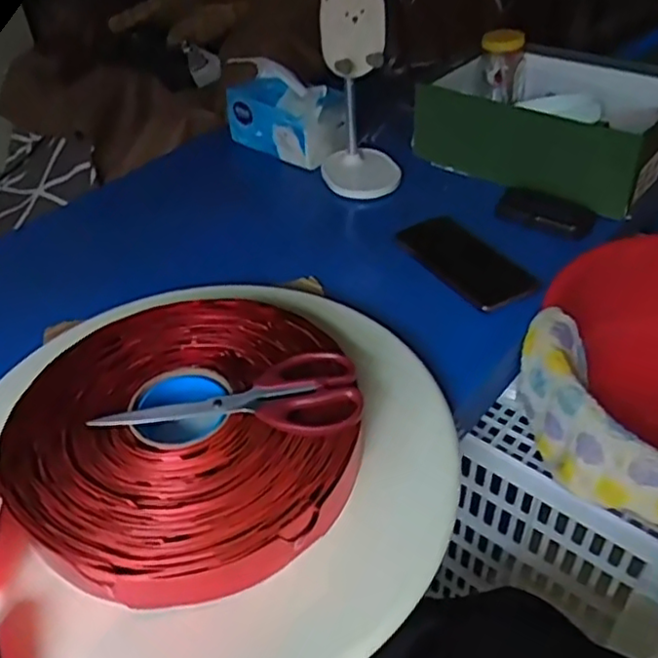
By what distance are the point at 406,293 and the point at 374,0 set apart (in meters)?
0.351

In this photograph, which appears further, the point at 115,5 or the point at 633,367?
the point at 115,5

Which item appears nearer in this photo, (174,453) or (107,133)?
(174,453)

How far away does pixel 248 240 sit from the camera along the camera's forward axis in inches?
34.79

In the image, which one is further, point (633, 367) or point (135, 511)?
point (633, 367)

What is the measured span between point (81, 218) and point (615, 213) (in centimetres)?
90.4

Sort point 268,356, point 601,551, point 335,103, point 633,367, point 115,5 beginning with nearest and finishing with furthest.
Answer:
point 268,356
point 601,551
point 633,367
point 335,103
point 115,5

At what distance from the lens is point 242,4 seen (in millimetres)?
1233

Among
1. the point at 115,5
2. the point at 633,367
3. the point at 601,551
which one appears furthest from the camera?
the point at 115,5

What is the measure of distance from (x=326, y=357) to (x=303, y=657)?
21.7 cm

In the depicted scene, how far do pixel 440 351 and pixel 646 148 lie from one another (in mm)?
354

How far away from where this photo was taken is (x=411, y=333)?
725 millimetres

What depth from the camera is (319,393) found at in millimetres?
501

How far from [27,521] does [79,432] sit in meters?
0.074

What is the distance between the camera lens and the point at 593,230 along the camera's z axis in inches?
29.02

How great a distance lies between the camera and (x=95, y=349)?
1.842ft

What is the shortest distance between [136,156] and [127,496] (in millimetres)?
986

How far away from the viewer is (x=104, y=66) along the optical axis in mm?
1340

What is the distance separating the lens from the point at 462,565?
845 millimetres

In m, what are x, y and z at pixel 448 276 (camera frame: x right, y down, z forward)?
(0.130, -0.057, 0.718)

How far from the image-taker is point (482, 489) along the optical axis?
72.6 centimetres

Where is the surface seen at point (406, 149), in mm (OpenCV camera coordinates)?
(111, -257, 940)

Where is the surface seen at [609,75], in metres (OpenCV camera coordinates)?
(0.379, -0.342, 0.892)
